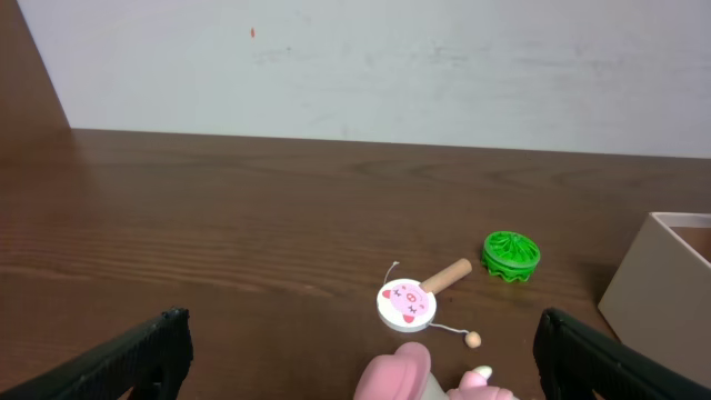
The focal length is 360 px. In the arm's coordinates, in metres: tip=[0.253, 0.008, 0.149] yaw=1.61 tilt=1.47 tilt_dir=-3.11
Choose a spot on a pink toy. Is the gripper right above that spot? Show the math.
Pink toy: pixel (401, 372)
Spot straight below the gripper: below the image
Gap right in the image ≈ 0.029 m
Gap up in the image ≈ 0.060 m
Image right, in the arm's axes = (cos(yaw), sin(yaw)) = (cos(1.61), sin(1.61)) = (-0.039, 0.999)
Image up, in the arm's axes = (-sin(yaw), cos(yaw)) = (-0.999, -0.039)
Move = gap right × image right + gap up × image up = 0.029 × (-0.039, 0.999) + 0.060 × (-0.999, -0.039) = (-0.061, 0.027) m
New position = tip + move = (0.253, 0.008) + (-0.061, 0.027) = (0.192, 0.035) m
Length of the move = √((-0.061)² + 0.027²) = 0.067 m
Lined up (within 0.02 m)? 0.067 ≥ 0.02, so no
